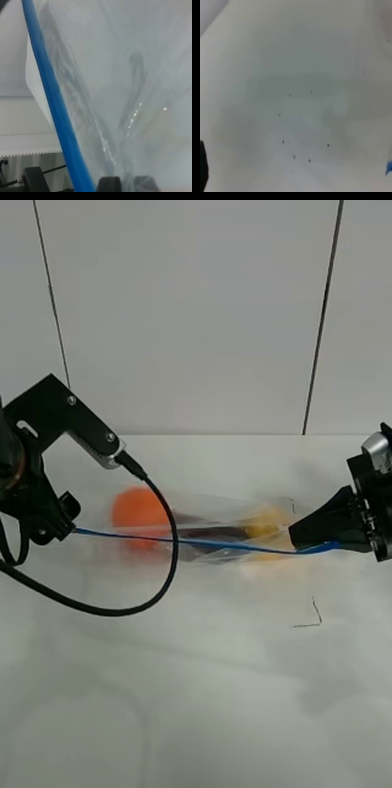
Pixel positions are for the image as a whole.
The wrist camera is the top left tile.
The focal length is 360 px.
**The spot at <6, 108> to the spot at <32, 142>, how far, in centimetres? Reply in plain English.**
The straight-line distance between the spot at <6, 108> and the spot at <32, 142> is 19.9 centimetres.

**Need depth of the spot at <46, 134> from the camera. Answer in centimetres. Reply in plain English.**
From where the picture was taken, the spot at <46, 134> is about 157.5 centimetres away.

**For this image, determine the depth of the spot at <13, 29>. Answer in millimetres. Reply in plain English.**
The camera sees the spot at <13, 29> at a depth of 896 millimetres.

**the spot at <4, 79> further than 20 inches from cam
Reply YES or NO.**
YES.

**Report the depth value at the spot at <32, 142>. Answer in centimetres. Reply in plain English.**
From the lens, the spot at <32, 142> is about 158.4 centimetres away.

